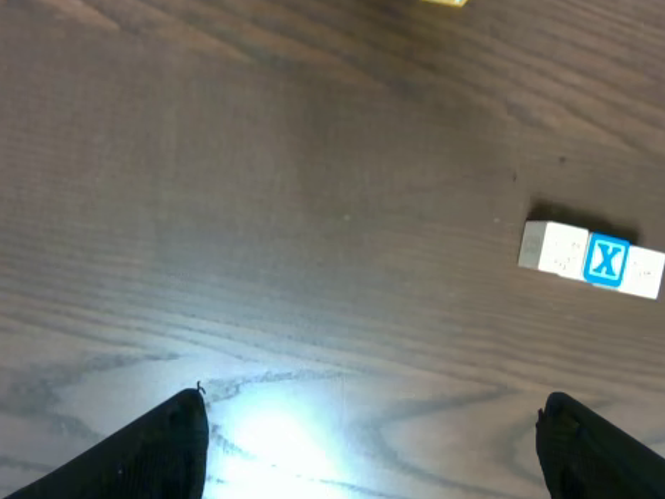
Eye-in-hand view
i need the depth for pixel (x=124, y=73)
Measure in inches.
I'd estimate 10.9 in.
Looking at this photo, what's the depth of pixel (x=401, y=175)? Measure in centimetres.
Roughly 29.4 cm.
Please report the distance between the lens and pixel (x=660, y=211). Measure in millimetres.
I'd say 312 mm.
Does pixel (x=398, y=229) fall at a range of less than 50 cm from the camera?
Yep.
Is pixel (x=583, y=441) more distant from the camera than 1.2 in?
Yep.
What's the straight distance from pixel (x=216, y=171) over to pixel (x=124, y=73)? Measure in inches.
Estimated: 2.9 in.
